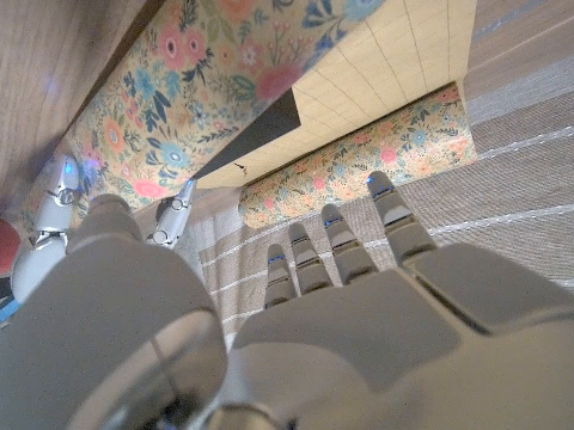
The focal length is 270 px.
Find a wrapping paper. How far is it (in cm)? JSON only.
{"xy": [411, 145], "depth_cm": 38.9}
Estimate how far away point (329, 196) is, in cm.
51.0
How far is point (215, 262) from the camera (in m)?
1.060
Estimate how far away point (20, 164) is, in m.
0.261
